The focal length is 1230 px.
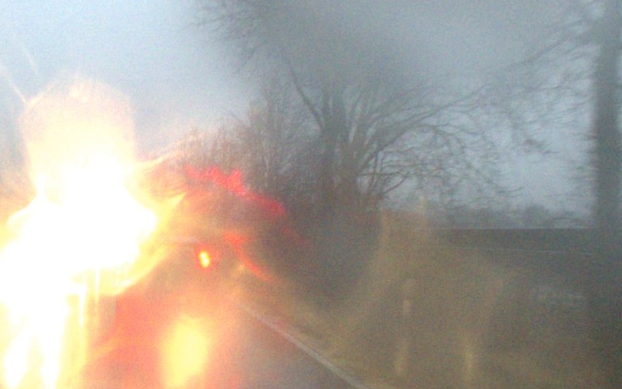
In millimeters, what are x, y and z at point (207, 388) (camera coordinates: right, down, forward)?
(-1536, 2755, 18273)

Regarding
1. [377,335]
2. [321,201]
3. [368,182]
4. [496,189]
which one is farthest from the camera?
[321,201]

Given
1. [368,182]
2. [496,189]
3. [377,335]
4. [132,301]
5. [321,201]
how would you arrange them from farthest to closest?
[321,201] > [368,182] > [496,189] > [132,301] > [377,335]

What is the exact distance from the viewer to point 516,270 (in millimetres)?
22243

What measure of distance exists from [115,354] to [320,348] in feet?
10.8

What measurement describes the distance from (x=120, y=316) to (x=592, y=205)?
289 inches

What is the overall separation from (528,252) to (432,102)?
1060 centimetres

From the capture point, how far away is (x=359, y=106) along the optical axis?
101 ft

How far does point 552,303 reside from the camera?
871 inches

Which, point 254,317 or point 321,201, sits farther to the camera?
point 321,201

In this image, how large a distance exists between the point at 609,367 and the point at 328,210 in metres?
23.2

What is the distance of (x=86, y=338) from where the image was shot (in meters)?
18.0

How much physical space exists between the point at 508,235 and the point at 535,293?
1.09 m

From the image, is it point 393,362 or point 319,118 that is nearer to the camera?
point 393,362

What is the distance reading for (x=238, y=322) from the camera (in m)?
18.4

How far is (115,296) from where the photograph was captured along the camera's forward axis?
18.1 m

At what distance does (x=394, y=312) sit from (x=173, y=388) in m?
5.45

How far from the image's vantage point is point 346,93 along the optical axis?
30.9 m

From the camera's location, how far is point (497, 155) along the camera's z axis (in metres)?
27.8

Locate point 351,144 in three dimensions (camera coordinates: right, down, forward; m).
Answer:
(0.98, -1.17, 30.89)

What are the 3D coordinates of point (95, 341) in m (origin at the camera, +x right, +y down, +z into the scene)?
(-3.18, 2.09, 18.00)

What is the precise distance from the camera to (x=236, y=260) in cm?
1847

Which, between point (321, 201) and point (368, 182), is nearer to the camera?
point (368, 182)
